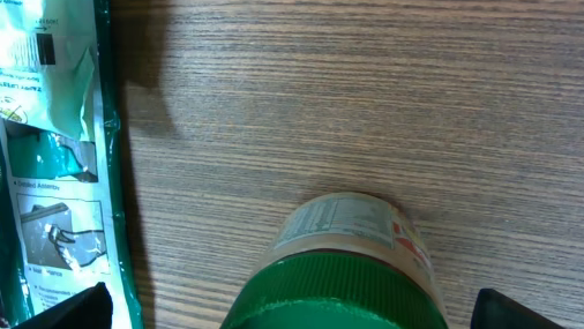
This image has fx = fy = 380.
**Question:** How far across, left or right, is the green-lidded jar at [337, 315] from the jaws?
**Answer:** 10 millimetres to the right.

